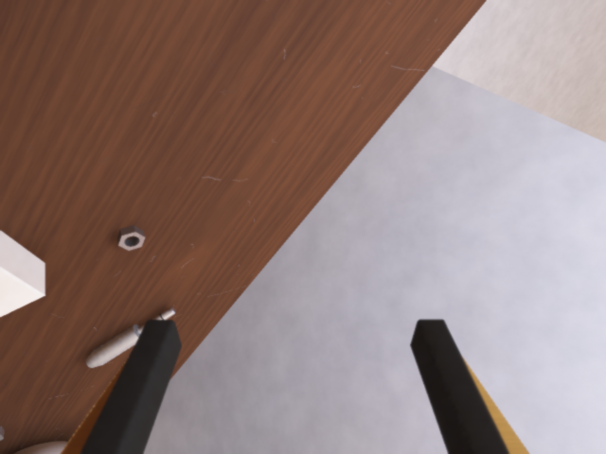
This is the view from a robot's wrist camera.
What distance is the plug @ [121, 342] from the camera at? ~23.8 centimetres.
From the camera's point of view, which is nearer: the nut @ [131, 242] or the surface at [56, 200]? The surface at [56, 200].
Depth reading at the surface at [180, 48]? ~14.7 centimetres.
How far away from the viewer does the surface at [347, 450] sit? ~50.0 centimetres.
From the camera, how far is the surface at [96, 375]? ~26.5 centimetres.
